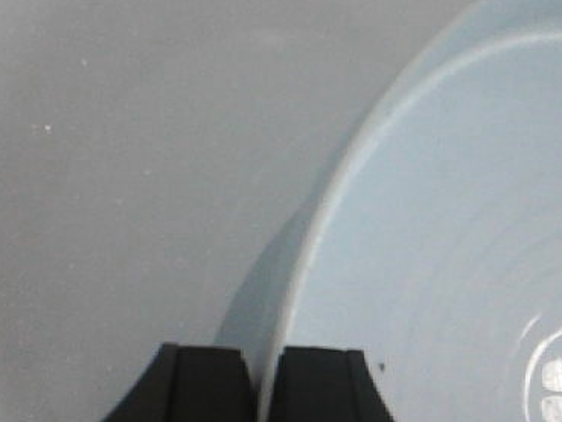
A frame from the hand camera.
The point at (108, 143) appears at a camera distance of 16.2 centimeters.
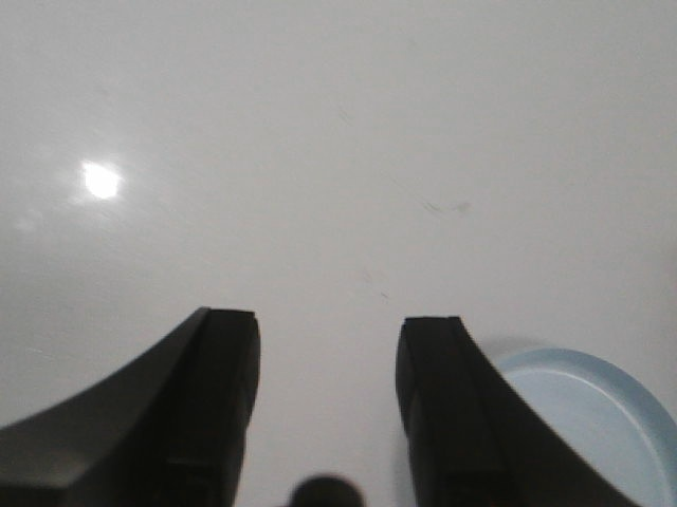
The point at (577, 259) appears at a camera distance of 38.3 centimeters.
